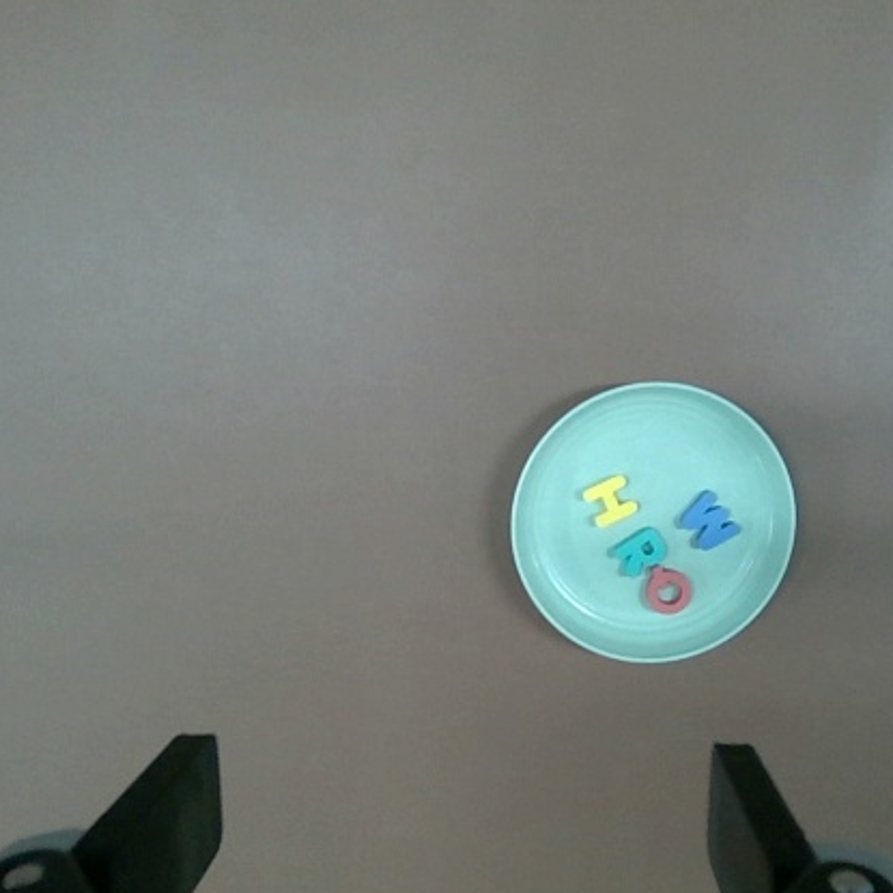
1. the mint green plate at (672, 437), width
~7.8 in
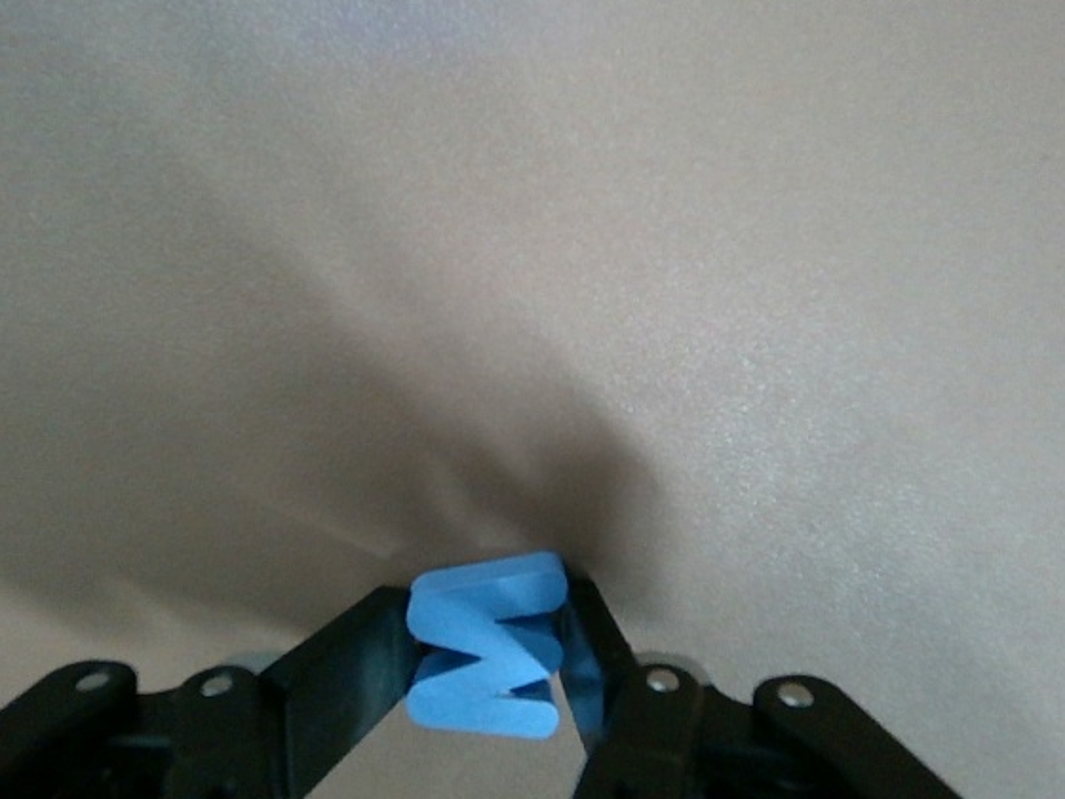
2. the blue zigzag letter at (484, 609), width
~0.9 in
